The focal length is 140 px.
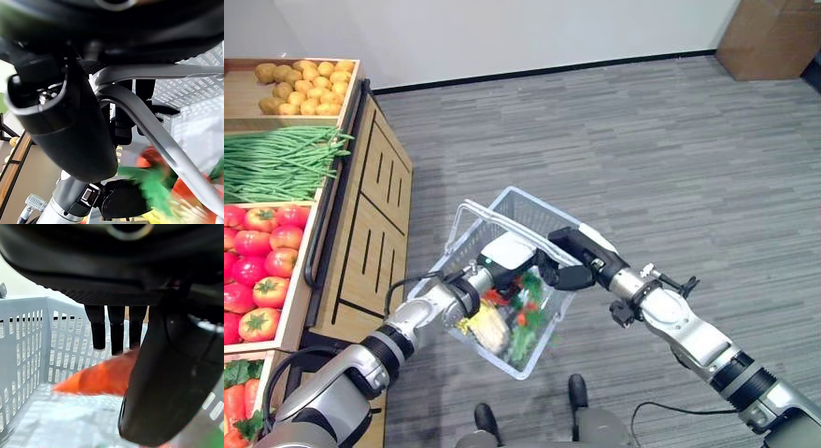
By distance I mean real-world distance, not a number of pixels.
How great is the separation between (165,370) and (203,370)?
0.015 meters

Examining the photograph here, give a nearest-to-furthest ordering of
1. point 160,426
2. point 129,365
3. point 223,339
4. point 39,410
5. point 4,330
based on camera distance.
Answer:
point 223,339 → point 160,426 → point 129,365 → point 4,330 → point 39,410

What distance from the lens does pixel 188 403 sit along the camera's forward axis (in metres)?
0.064

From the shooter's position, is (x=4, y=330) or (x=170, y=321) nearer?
(x=170, y=321)

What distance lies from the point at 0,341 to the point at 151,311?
201mm

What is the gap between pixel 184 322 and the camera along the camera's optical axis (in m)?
0.051

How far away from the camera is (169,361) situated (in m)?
0.057

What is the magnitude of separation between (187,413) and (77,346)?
0.885 ft

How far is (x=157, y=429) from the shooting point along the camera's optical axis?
0.079 meters

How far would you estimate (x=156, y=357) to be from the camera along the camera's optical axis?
6.1 cm

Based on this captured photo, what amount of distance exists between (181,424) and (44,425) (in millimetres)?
260

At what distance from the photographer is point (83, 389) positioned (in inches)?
5.66

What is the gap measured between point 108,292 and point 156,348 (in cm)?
3.4

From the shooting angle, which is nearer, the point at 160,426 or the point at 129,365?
the point at 160,426

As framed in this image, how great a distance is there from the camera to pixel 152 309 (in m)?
0.062

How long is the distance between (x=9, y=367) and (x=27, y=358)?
4.1 cm

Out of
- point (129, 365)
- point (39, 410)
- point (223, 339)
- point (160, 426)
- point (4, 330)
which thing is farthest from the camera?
point (39, 410)

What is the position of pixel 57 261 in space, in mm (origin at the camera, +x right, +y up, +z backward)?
(-19, 26, -53)

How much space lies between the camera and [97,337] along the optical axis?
0.167 m

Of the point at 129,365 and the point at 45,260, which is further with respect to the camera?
the point at 129,365

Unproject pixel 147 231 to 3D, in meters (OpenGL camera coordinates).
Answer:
(0.010, 0.029, -0.040)

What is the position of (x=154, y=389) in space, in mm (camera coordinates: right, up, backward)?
(21, -26, -66)

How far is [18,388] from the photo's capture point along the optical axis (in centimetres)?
24.2
